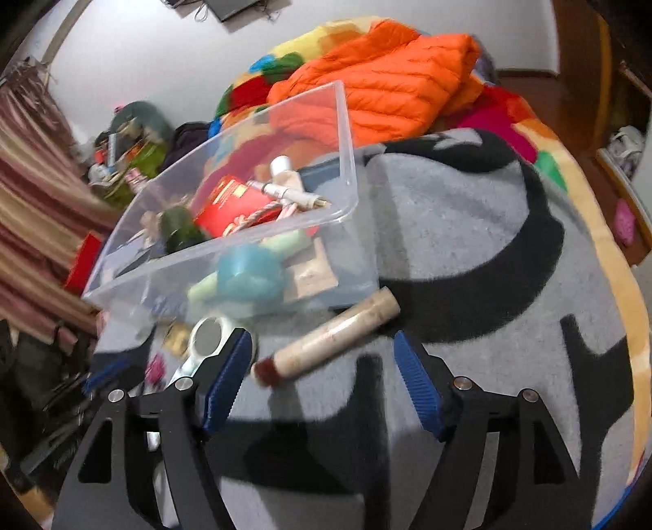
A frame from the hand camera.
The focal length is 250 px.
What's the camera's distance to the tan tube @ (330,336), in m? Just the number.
0.118

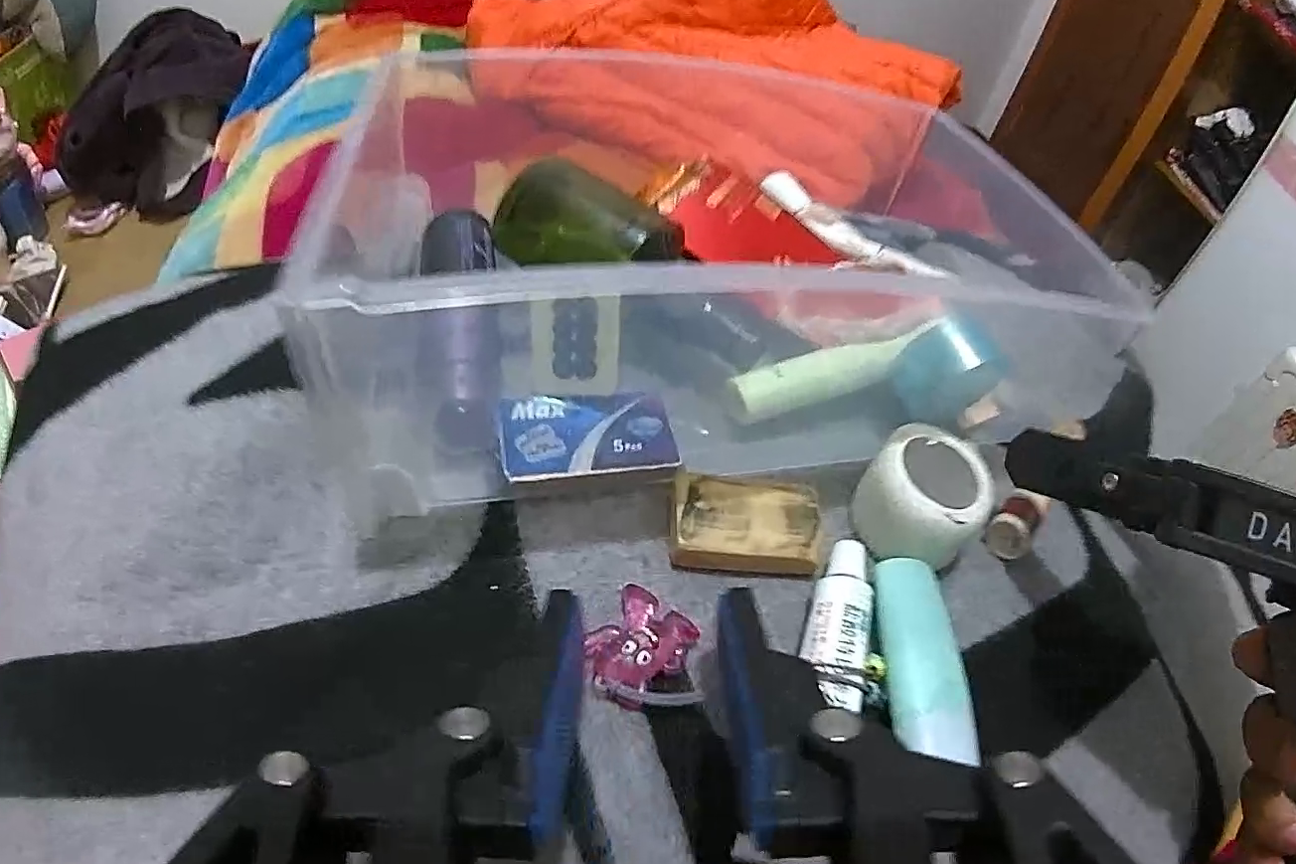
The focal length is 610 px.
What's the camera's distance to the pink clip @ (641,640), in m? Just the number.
0.136

